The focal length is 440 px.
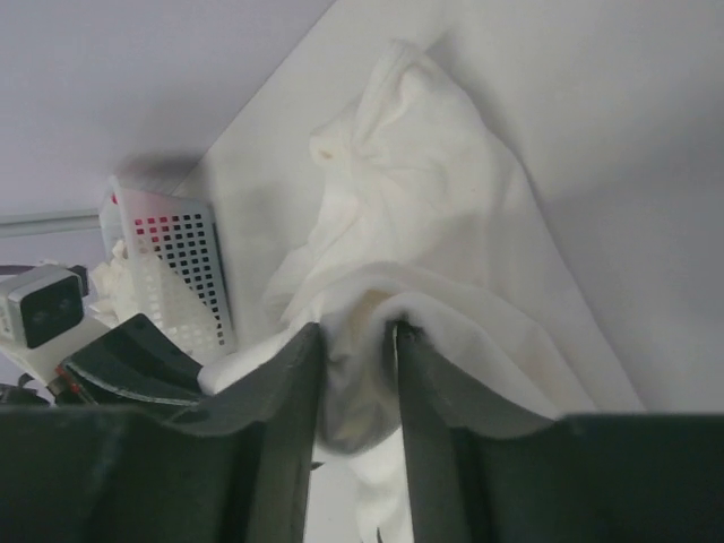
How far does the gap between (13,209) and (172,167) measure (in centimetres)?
27.1

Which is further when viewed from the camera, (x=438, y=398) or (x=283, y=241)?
(x=283, y=241)

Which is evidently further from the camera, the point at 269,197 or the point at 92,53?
the point at 269,197

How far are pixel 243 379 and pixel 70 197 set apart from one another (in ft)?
2.220

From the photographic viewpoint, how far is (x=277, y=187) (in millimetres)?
377

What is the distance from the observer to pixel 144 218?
475mm

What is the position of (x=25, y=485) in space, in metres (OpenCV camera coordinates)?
(-0.025, 0.015, 0.032)

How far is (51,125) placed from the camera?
0.361 m

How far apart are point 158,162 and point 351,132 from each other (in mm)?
400

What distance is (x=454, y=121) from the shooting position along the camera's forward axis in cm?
19.0

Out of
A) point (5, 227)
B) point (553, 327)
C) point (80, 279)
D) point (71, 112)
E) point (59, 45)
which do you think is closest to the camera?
point (553, 327)

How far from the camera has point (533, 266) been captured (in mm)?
182

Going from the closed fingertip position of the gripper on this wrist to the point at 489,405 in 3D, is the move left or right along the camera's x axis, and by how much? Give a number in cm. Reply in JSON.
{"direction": "right", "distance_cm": 2.4}

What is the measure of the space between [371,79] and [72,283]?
0.244 metres

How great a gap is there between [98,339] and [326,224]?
17.2 centimetres

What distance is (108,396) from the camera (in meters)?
0.272

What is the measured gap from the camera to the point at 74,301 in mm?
300

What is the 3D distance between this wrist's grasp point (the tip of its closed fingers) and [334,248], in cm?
14.8

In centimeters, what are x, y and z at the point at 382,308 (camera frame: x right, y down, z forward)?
(0.6, 1.0, 13.8)

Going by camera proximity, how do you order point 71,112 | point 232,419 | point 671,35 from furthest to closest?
point 71,112, point 671,35, point 232,419

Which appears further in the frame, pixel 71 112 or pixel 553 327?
pixel 71 112

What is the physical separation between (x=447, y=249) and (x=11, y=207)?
67.0 centimetres

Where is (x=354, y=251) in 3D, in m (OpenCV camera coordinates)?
(-0.005, -0.016, 0.276)

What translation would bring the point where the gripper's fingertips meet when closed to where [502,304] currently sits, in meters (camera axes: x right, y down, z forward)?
(0.058, -0.007, 0.029)

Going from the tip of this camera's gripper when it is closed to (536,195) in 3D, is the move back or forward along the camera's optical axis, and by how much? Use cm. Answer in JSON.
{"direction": "forward", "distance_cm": 2.6}

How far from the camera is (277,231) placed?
1.292ft

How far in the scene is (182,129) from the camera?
435 mm
